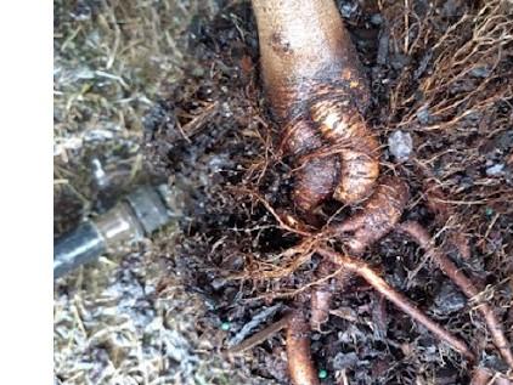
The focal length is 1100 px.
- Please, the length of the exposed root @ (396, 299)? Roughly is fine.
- About 0.12 m.
